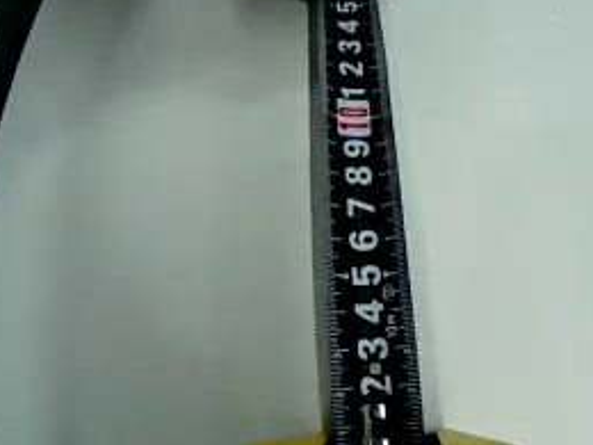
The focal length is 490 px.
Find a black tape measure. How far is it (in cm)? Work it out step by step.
Location: (366, 309)
Edges: (318, 225), (402, 218)
Size in the image = sqrt((402 - 318)**2 + (225 - 218)**2) = 84 px
Real size ~ 2.3 cm
Distance = focal length * real size / size in the image = 490 * 2.3 / 84 = 13.4 cm
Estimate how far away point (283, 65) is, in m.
0.17
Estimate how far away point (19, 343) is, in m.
0.14
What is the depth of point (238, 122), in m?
0.16
